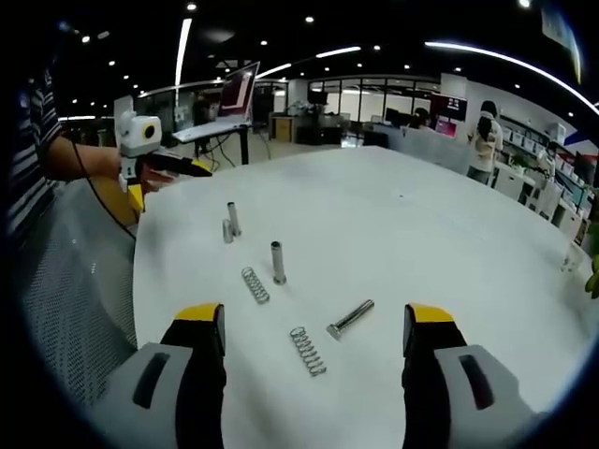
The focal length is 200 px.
Which one is less deep in the scene, the spot at pixel <324, 277> or the spot at pixel <178, 183>? Answer in a sentence. Answer: Of the spot at pixel <324, 277> and the spot at pixel <178, 183>, nearest the camera position is the spot at pixel <324, 277>.
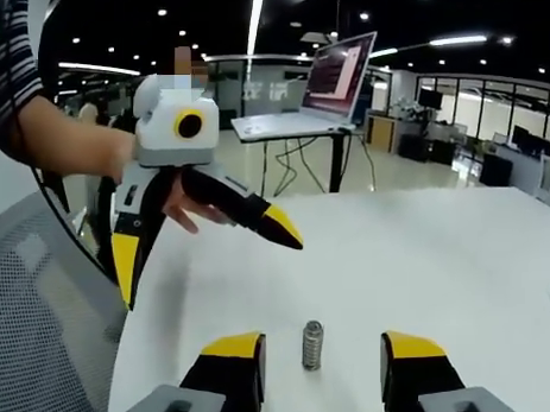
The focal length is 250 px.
Which one is less deep in the scene, the spot at pixel <473, 302> or the spot at pixel <466, 222>? Answer in a sentence. Answer: Of the spot at pixel <473, 302> and the spot at pixel <466, 222>, nearest the camera position is the spot at pixel <473, 302>.
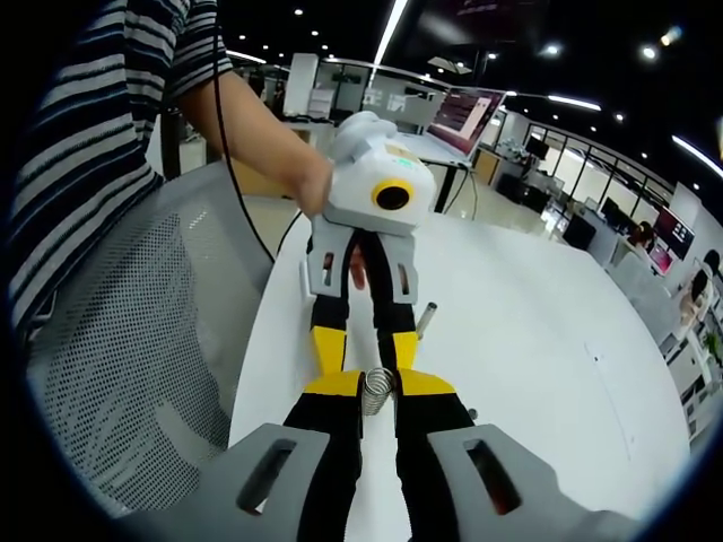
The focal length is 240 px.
Which one is less deep in the scene, the spot at pixel <528, 191> or the spot at pixel <324, 395>? Answer in a sentence. Answer: Of the spot at pixel <528, 191> and the spot at pixel <324, 395>, nearest the camera position is the spot at pixel <324, 395>.
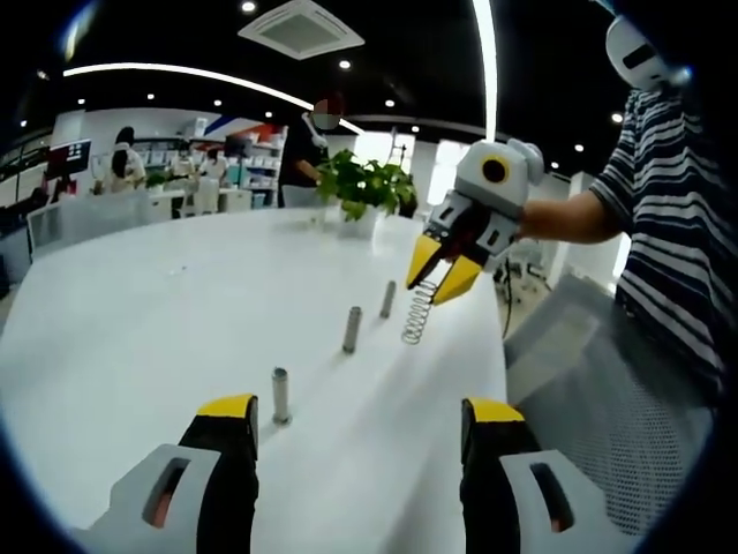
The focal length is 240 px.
Which one is less deep in the scene, the spot at pixel <167, 396> or the spot at pixel <496, 387>? Answer in a sentence. Answer: Of the spot at pixel <167, 396> and the spot at pixel <496, 387>, nearest the camera position is the spot at pixel <167, 396>.
